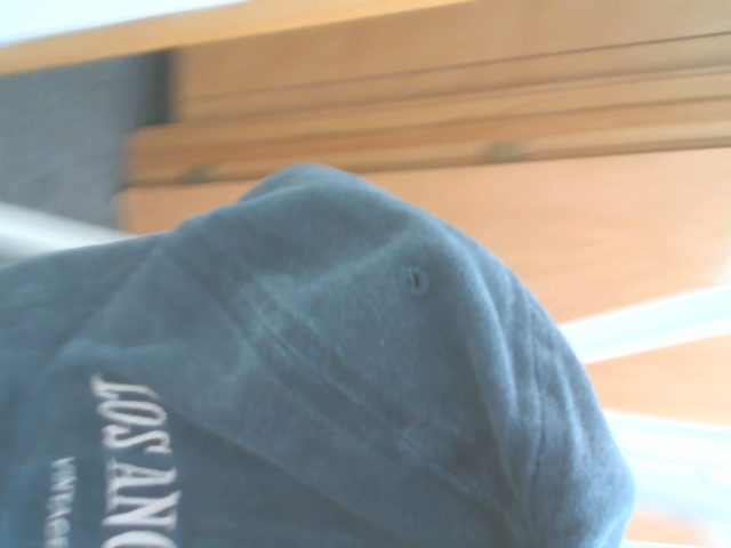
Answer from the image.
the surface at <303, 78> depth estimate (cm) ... 167.3
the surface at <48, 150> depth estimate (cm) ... 156.4
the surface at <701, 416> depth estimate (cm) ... 132.2
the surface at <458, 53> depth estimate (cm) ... 151.8
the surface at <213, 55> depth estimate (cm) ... 178.3
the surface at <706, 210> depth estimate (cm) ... 132.1
